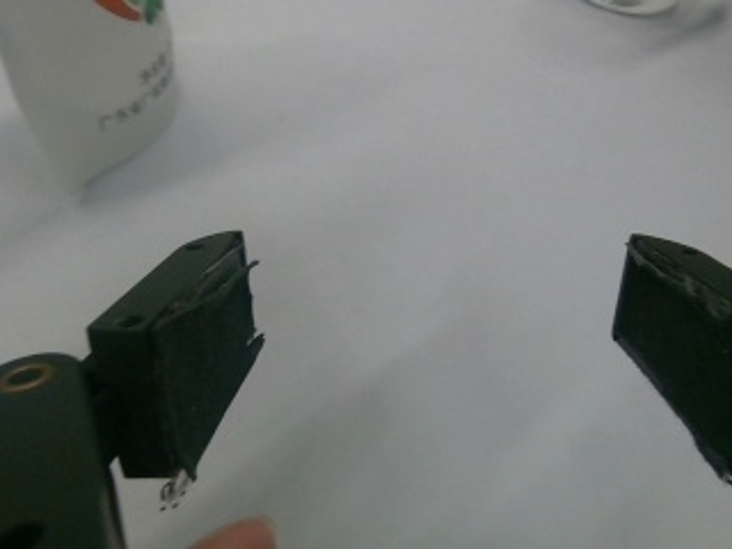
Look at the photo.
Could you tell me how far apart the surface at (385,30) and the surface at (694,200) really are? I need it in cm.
17.7cm

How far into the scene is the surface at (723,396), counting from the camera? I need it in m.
0.072m

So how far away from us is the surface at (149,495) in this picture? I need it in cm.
13.6cm

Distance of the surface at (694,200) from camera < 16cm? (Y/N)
N

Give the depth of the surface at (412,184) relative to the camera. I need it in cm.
20.5cm

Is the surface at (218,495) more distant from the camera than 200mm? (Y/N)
N

